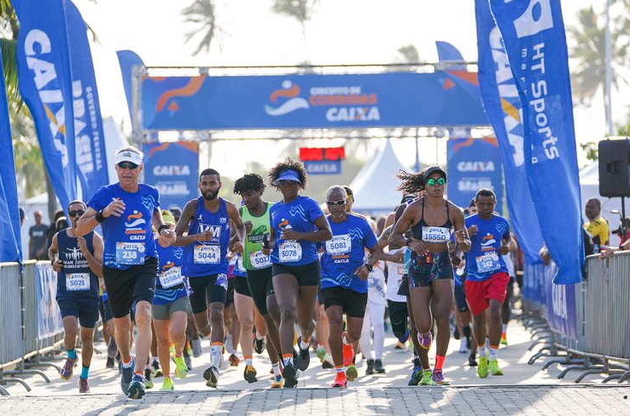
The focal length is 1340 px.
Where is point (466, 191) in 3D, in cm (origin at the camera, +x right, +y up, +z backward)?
(353, 38, -3124)

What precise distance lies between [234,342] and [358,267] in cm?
472

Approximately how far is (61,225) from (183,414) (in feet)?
25.3

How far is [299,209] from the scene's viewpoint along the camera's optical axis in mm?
11781

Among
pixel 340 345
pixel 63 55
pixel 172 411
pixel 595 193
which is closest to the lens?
pixel 172 411

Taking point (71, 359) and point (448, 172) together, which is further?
point (448, 172)

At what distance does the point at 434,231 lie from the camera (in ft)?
39.4

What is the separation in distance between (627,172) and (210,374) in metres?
6.79

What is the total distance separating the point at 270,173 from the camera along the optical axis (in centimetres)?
1225

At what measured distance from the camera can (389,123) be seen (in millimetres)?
30136

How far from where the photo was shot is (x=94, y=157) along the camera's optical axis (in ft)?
66.3

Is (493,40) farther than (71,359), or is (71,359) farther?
(493,40)

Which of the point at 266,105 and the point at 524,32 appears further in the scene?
the point at 266,105

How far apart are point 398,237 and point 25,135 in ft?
143

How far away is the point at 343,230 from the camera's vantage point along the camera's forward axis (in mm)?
12582

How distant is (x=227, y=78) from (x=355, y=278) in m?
18.4

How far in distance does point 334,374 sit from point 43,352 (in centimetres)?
433

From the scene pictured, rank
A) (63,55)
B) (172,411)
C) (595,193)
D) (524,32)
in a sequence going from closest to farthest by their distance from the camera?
(172,411)
(524,32)
(63,55)
(595,193)

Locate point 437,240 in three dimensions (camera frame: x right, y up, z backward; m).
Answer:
(1.10, -0.29, -12.00)

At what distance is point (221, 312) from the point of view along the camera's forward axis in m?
12.2

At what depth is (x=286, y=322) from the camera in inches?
447

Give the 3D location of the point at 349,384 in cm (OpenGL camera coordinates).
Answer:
(35, -177, -1343)

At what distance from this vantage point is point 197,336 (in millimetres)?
17133
